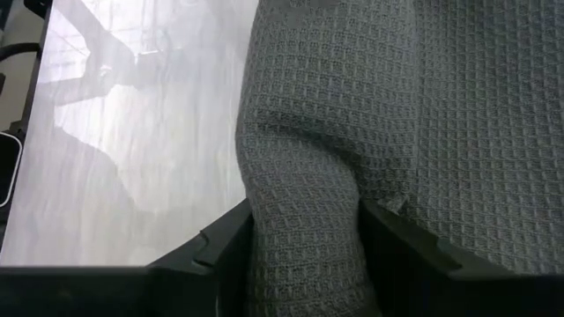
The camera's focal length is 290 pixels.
**Question:** how far away is the spot at (286, 165) from the camera in this shot
I need it in mm. Reply in plain English.
**Answer:** 91 millimeters.

**Question:** depth of the spot at (456, 269)
I need it in mm. Reply in plain English.
**Answer:** 59 millimeters.

**Question:** Is the spot at (488, 60) nearer to the point the photo was taken from than the spot at (302, 27)?
**Answer:** no

**Question:** Estimate the camera's range to the spot at (465, 27). I need it in mm. Reply in plain English.
**Answer:** About 131 millimeters.

**Question:** Are the camera and the spot at (168, 241) separated by more than 330 millimeters?
**Answer:** no

**Question:** Now find how far the spot at (488, 60) is from the spot at (456, 269). I need it in mm. Reply in plain English.
**Answer:** Roughly 111 millimeters in a straight line.

**Question:** Tell me if the spot at (339, 99) is beyond 50 millimeters from the camera.
**Answer:** yes

